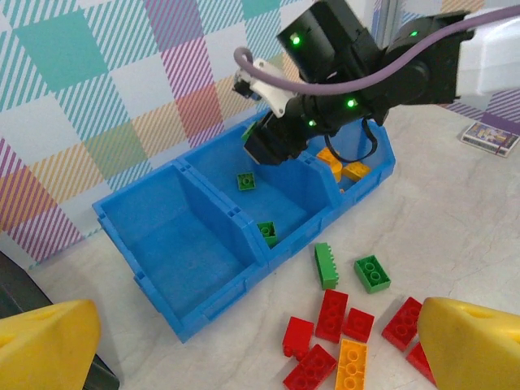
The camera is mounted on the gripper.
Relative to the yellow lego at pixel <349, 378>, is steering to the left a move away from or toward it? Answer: Away from.
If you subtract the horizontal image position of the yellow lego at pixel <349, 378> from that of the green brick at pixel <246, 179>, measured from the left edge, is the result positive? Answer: No.
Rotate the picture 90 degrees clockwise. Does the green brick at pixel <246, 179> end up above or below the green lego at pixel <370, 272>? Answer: Above.
